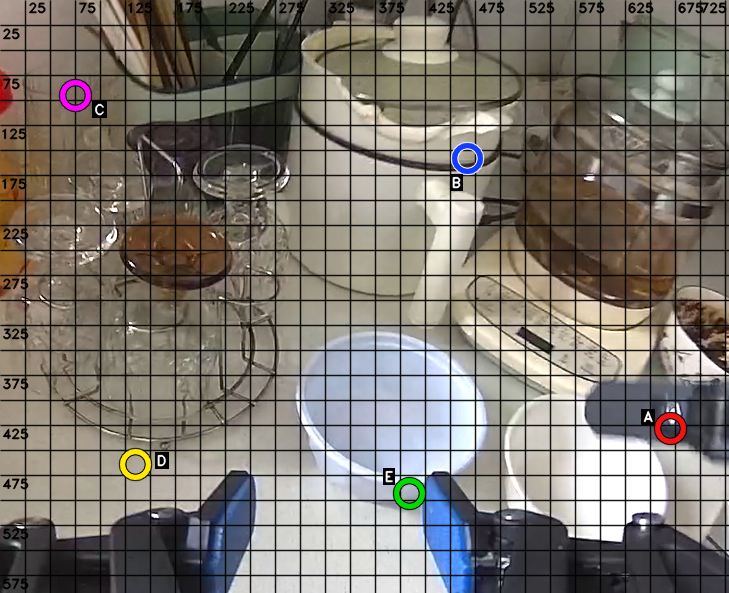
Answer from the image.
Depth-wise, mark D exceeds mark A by 7.5 in.
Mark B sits 17.3 in from the camera.
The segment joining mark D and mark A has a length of 12.2 in.
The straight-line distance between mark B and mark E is 9.6 in.
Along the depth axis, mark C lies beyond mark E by 2.6 in.
